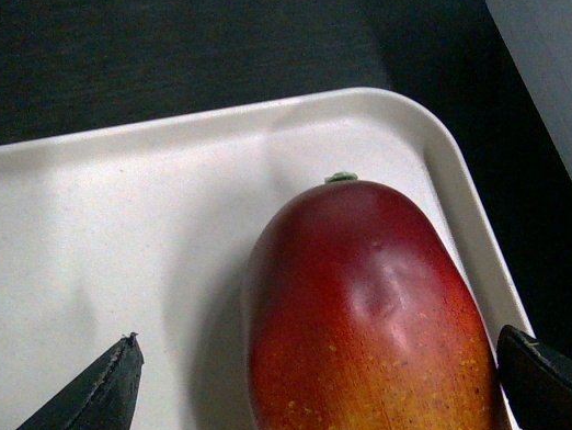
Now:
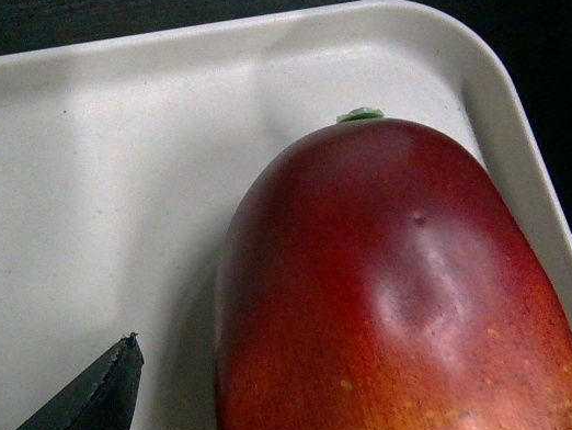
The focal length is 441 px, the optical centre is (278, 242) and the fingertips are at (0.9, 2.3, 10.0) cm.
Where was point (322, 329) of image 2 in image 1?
[316, 314]
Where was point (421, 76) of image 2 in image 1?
[392, 143]
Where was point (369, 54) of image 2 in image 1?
[352, 127]
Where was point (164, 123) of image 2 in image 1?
[197, 180]
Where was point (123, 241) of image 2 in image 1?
[166, 268]
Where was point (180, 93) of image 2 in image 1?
[209, 157]
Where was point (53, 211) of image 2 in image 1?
[111, 245]
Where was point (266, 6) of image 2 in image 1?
[274, 91]
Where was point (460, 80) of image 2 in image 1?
[423, 147]
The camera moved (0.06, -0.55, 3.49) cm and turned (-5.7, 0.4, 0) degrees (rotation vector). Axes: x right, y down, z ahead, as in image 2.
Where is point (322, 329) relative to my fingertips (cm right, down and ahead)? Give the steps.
In image 1: (316, 314)
Lens distortion: small
Without the rotation = (316, 314) rotated by (5.7, -0.4, 0) degrees = (312, 270)
Shift in y = 270 − 329 = -59 px
Pixels from centre = 270 − 242 = 28 px
Depth = (focal length × move down − pixels from centre × move ahead) ÷ shift = (441 × (-0.55) − 28 × 3.49) ÷ (-59) = (-242.55 − 97.72) ÷ (-59) = -340.27 ÷ (-59) = 5.8 cm
Right of the camera = (x − centre x) × depth ÷ focal length = (322 − 278) × 5.8 ÷ 441 = 0.6 cm
Down from the camera = (y − centre y) × depth ÷ focal length = (329 − 242) × 5.8 ÷ 441 = 1.1 cm
Offset = (right, down, depth) − fingertips = (0.6, 1.1, 5.8) − (0.9, 2.3, 10.0) = (-0.3, -1.2, -4.2) cm
Between the fingers? no
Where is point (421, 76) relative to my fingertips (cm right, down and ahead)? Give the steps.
In image 1: (392, 143)
Lens distortion: small
Without the rotation = (392, 143) rotated by (5.7, -0.4, 0) degrees = (392, 96)
Shift in x = 392 − 421 = -29 px
Pixels from centre = 392 − 278 = 114 px
Depth = (focal length × move right − pixels from centre × move ahead) ÷ shift = (441 × 0.06 − 114 × 3.49) ÷ (-29) = (26.46 − 397.86) ÷ (-29) = -371.4 ÷ (-29) = 12.8 cm
Right of the camera = (x − centre x) × depth ÷ focal length = (421 − 278) × 12.8 ÷ 441 = 4.2 cm
Down from the camera = (y − centre y) × depth ÷ focal length = (76 − 242) × 12.8 ÷ 441 = -4.8 cm
Offset = (right, down, depth) − fingertips = (4.2, -4.8, 12.8) − (0.9, 2.3, 10.0) = (3.3, -7.1, 2.8) cm
Between the fingers? no
